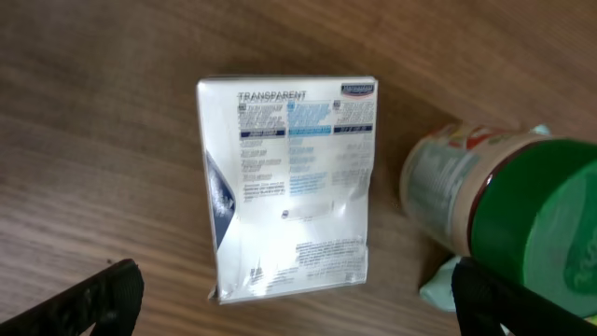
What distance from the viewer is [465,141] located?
13.7cm

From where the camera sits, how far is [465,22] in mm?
166

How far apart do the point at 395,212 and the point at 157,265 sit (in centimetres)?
14.2

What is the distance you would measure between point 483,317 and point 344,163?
0.083m

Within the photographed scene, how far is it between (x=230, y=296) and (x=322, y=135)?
0.306 ft

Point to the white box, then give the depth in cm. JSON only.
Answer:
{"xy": [290, 190], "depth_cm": 14.4}

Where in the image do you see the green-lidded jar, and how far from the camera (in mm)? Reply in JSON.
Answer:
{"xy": [522, 219], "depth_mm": 101}

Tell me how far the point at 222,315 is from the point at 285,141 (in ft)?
0.385

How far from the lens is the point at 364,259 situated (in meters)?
0.162

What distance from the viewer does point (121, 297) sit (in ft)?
0.276

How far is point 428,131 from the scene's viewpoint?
0.177m

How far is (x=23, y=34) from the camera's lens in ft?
0.426

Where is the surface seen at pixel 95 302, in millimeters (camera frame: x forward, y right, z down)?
(74, -50, 33)

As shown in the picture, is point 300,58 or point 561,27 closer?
point 300,58

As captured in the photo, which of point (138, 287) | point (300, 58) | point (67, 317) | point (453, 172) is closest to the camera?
point (67, 317)

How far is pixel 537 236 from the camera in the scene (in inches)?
3.95

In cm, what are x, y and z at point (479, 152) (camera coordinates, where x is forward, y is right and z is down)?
(12.5, 7.5, -0.7)

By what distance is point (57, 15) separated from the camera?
0.428ft

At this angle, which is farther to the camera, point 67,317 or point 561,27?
point 561,27
